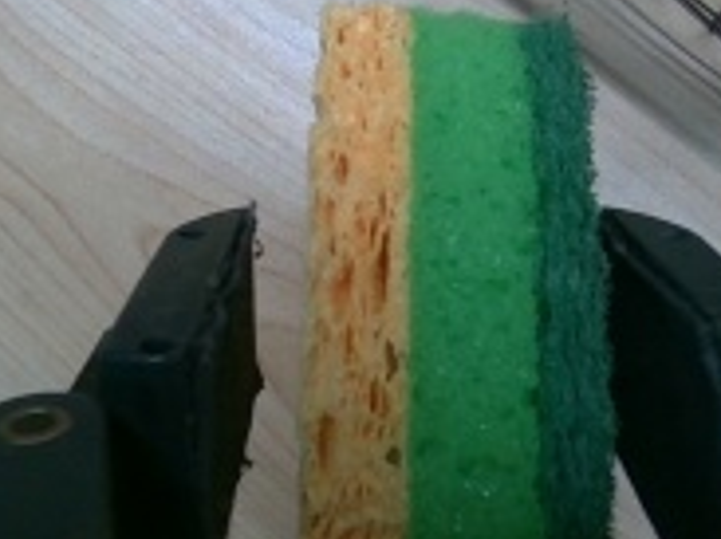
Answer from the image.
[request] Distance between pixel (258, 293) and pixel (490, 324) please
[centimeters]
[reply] My estimate is 9 centimeters.
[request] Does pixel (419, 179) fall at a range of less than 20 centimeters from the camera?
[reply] Yes
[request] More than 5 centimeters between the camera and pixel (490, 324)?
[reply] Yes
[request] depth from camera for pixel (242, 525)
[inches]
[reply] About 7 inches.
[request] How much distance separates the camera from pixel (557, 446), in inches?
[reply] The depth is 3 inches.
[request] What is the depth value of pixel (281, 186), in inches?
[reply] The depth is 7 inches.
